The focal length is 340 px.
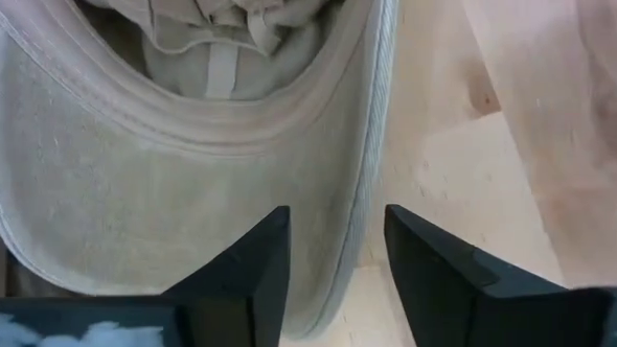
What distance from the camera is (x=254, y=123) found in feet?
0.49

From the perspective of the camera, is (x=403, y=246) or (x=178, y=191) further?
(x=178, y=191)

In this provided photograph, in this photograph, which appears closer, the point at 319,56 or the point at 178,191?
the point at 319,56

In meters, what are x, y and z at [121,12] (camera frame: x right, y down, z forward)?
(-0.080, -0.069, 0.143)

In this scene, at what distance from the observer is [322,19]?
0.14 metres

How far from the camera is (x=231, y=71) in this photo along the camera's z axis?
0.16 meters

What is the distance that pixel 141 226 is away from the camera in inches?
6.23

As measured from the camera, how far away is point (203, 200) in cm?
15.9

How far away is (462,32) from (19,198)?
7.56 inches

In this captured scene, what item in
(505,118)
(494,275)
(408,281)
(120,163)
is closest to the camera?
(494,275)

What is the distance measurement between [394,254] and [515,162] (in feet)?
0.23

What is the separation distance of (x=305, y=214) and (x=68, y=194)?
10.3 centimetres

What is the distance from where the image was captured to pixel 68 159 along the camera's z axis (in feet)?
0.48

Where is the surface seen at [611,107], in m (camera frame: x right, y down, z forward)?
(0.110, -0.024, 0.120)

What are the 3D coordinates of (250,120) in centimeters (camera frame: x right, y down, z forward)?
(-2.6, -2.4, 15.1)

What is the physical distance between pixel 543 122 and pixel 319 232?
9.6cm

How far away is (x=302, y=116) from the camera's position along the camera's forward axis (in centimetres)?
13.8

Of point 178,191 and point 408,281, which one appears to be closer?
point 408,281

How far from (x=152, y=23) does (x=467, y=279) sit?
0.15m

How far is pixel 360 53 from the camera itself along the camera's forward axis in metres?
0.11

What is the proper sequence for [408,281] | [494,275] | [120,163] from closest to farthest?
[494,275] → [408,281] → [120,163]

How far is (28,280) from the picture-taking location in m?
0.20

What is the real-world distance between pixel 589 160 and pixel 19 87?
220 mm
